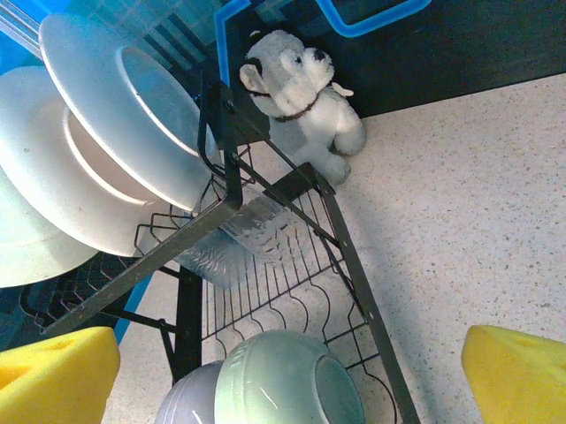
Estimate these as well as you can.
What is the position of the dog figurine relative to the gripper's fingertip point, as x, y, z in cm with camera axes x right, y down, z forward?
[0.1, -21.2, 34.8]

